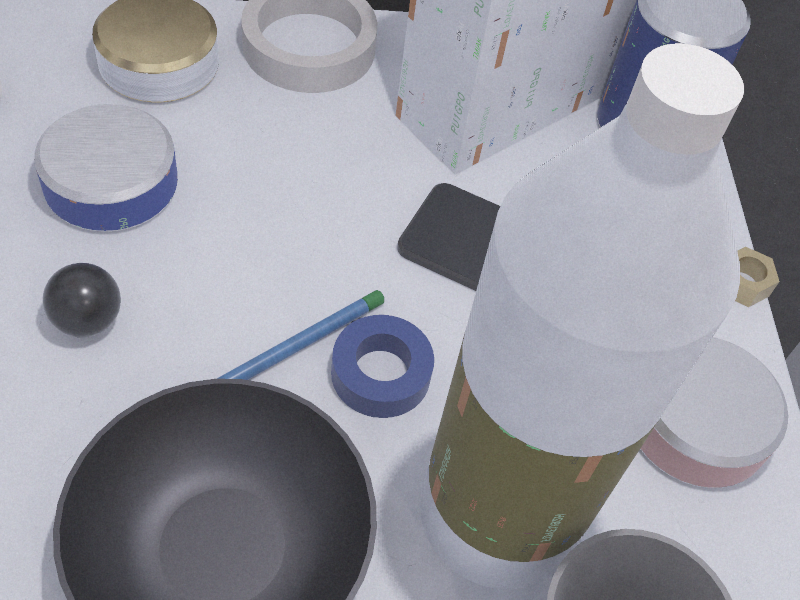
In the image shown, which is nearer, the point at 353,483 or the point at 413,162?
the point at 353,483

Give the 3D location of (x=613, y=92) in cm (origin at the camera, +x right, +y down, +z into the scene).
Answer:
(14.9, -14.4, 68.3)

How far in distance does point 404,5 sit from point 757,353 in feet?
2.301

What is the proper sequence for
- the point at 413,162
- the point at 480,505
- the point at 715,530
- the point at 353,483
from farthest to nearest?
1. the point at 413,162
2. the point at 715,530
3. the point at 353,483
4. the point at 480,505

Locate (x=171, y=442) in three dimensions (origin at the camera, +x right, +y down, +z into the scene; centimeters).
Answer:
(-12.1, 7.5, 52.0)

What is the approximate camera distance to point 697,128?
0.917 feet

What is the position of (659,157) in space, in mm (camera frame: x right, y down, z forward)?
(77, -42, 291)

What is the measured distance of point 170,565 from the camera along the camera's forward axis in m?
0.498

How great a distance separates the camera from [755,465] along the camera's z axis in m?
0.538

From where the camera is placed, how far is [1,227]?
61.4 centimetres

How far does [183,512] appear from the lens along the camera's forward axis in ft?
1.687

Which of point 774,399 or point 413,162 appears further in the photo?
point 413,162

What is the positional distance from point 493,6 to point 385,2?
2.053 feet

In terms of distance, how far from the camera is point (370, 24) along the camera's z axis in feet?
2.371

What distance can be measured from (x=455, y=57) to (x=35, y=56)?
31.1 cm

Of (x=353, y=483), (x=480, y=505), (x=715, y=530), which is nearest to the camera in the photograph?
(x=480, y=505)

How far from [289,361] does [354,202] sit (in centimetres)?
13.1

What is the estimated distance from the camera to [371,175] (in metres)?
0.669

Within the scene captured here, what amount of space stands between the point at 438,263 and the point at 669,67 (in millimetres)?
342

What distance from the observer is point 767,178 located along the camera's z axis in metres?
2.037

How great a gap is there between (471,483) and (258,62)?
39.0cm

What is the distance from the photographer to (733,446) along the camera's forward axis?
0.534m
